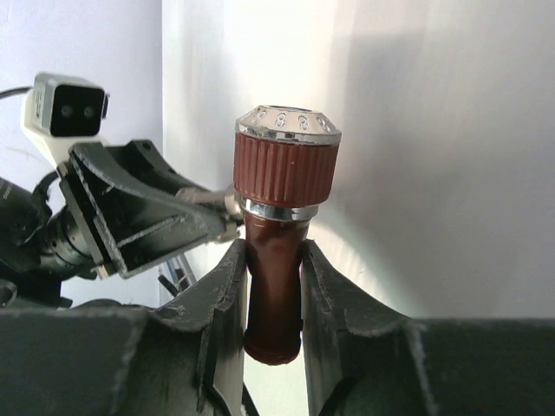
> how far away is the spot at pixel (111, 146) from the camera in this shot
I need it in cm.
The camera is 26.6cm from the spot at pixel (111, 146).
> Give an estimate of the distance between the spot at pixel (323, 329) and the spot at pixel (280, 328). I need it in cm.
Roughly 5.2cm in a straight line.
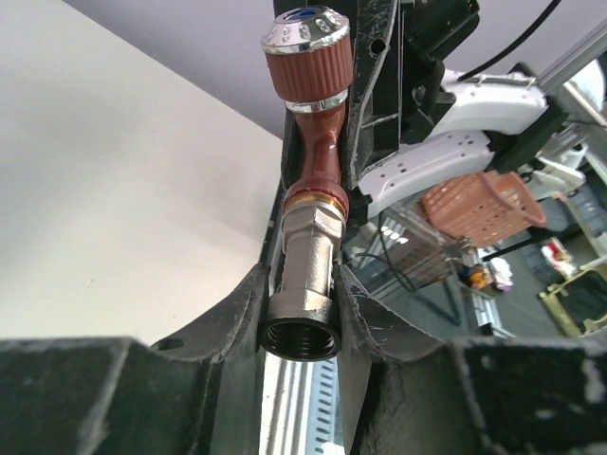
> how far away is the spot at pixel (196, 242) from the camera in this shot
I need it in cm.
The camera is 50.0cm from the spot at pixel (196, 242).
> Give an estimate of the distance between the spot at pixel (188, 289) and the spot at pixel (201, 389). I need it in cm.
Roughly 42.3cm in a straight line.
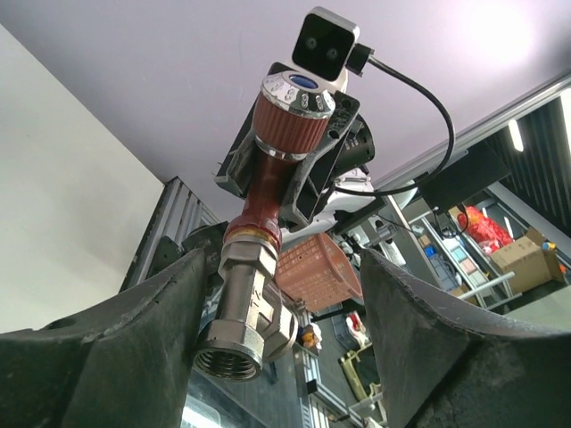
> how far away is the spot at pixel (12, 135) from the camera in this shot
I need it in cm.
The camera is 46.3cm from the spot at pixel (12, 135).
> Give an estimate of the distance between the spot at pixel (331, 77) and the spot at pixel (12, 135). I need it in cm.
Roughly 44.6cm in a straight line.
